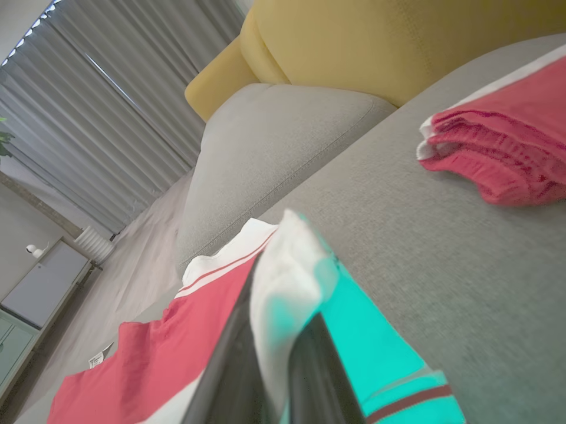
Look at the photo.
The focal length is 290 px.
the point at 22,278 vs the point at 180,151, which is further away point at 180,151
the point at 482,70 vs the point at 91,341, which is further away point at 91,341
the point at 103,37 vs the point at 3,275, which is further away point at 103,37
How far does the point at 385,190 lie from the point of view of this shot? [m] Digits only. 0.25
Q: distance between the point at 385,190 and the point at 91,341? [m] Digits only. 1.94
